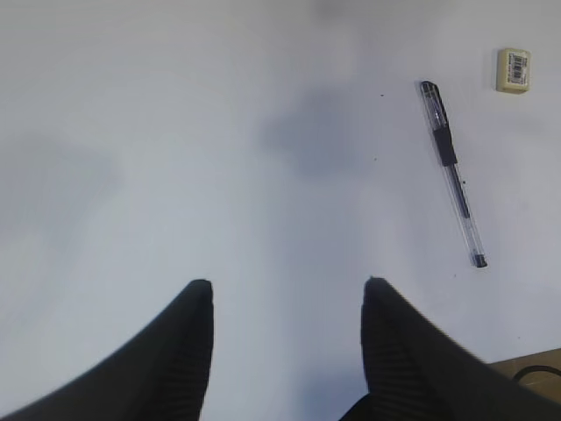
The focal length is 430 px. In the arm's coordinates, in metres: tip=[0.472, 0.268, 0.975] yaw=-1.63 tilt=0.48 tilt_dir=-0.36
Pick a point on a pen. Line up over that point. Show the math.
Pen: at (450, 172)
Where the gripper would land: (243, 261)
Error right in the picture ≈ 0.163 m
Error up in the picture ≈ 0.070 m
Picture right, in the arm's axes = (cos(yaw), sin(yaw)) = (cos(-1.63), sin(-1.63)) = (-0.059, -0.998)
Picture up, in the arm's axes = (-sin(yaw), cos(yaw)) = (0.998, -0.059)
Move = error right * picture right + error up * picture up = 0.163 * (-0.059, -0.998) + 0.070 * (0.998, -0.059) = (0.060, -0.167) m
Goal = tip + move = (0.472, 0.268) + (0.060, -0.167) = (0.532, 0.101) m
Distance to move = sqrt(0.060^2 + (-0.167)^2) = 0.177 m
Already lined up (within 0.02 m)? 0.177 >= 0.02, so no
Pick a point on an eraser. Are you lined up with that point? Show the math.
Eraser: at (512, 69)
Where the gripper would land: (243, 261)
Error right in the picture ≈ 0.210 m
Error up in the picture ≈ 0.152 m
Picture right, in the arm's axes = (cos(yaw), sin(yaw)) = (cos(-1.63), sin(-1.63)) = (-0.059, -0.998)
Picture up, in the arm's axes = (-sin(yaw), cos(yaw)) = (0.998, -0.059)
Move = error right * picture right + error up * picture up = 0.210 * (-0.059, -0.998) + 0.152 * (0.998, -0.059) = (0.139, -0.219) m
Goal = tip + move = (0.472, 0.268) + (0.139, -0.219) = (0.611, 0.049) m
Distance to move = sqrt(0.139^2 + (-0.219)^2) = 0.259 m
Lined up (within 0.02 m)? 0.259 >= 0.02, so no
